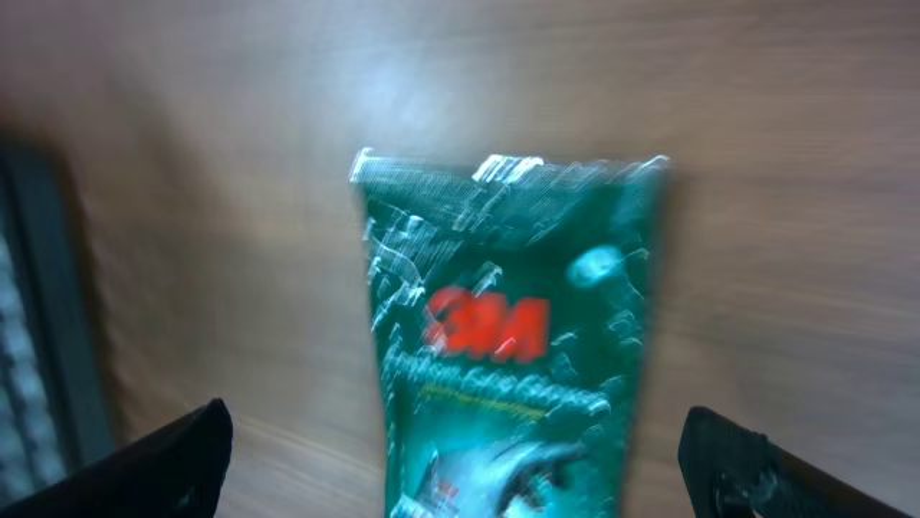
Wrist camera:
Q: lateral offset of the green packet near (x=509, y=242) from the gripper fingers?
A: right: 2.4 cm
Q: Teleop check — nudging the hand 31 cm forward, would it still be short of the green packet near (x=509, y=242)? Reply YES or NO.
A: NO
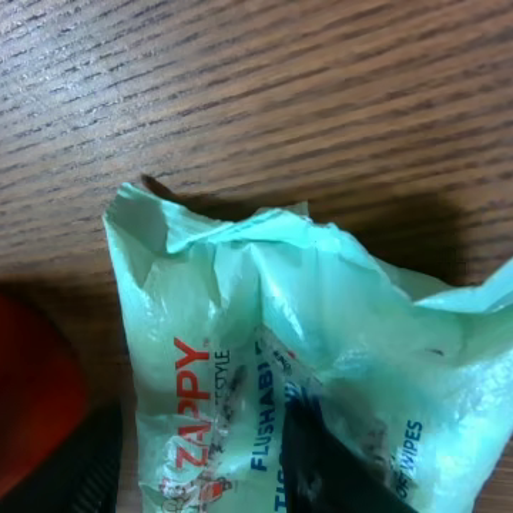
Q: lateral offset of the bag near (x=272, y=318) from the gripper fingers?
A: right: 1.2 cm
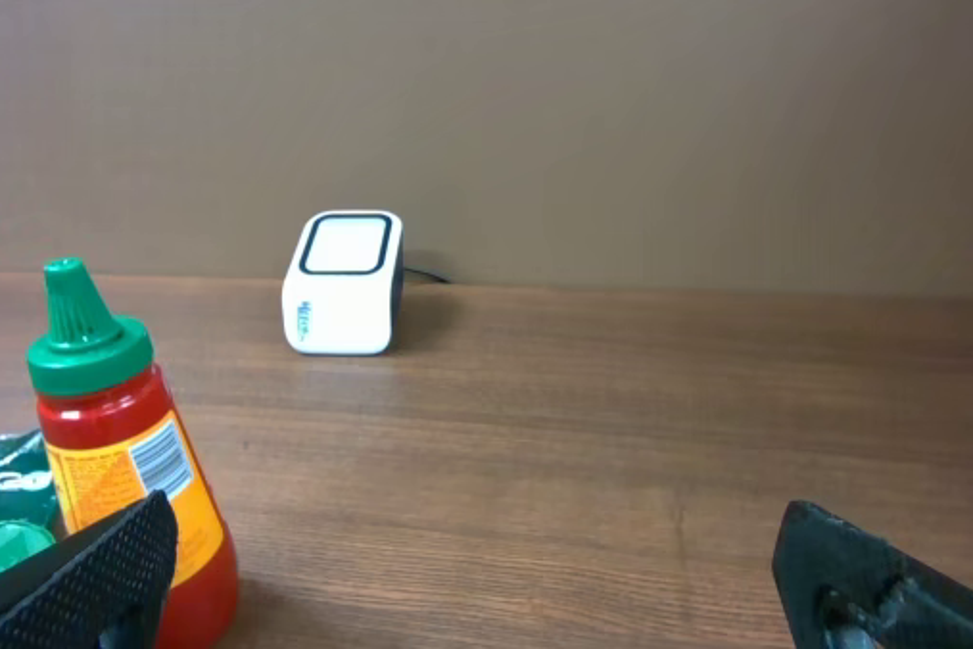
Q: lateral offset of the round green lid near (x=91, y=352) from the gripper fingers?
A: left: 13.8 cm
